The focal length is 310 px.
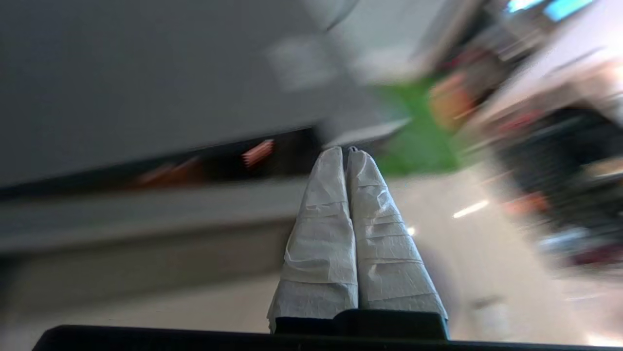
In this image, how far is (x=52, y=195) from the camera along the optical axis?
0.811 ft

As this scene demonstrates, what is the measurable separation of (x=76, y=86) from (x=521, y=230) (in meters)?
0.84

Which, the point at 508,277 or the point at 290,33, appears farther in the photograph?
the point at 508,277

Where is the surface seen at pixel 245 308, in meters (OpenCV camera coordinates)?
(-0.104, 0.203, 0.486)

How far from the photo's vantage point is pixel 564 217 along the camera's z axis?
3.291 ft

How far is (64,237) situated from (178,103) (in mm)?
153

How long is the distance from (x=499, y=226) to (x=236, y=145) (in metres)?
0.65

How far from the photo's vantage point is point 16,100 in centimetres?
26.9

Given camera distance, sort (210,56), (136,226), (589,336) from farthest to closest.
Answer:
(589,336) > (210,56) > (136,226)

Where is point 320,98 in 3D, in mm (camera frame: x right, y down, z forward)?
(10, -93, 373)

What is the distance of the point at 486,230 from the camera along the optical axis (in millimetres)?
688

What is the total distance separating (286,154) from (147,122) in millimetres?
146

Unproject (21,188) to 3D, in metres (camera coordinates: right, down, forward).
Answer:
(-0.223, 0.009, 0.239)

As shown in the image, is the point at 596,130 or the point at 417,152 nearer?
the point at 417,152

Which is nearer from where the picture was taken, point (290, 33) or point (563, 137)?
point (290, 33)

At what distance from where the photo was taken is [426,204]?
0.69 meters

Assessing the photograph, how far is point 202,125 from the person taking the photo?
0.31 m

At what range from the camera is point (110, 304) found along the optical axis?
1.407ft

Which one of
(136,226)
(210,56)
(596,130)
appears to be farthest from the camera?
(596,130)

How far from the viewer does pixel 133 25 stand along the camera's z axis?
0.35m

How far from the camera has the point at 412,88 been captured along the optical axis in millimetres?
822

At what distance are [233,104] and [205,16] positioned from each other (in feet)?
0.46

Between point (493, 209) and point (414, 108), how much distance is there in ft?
0.99
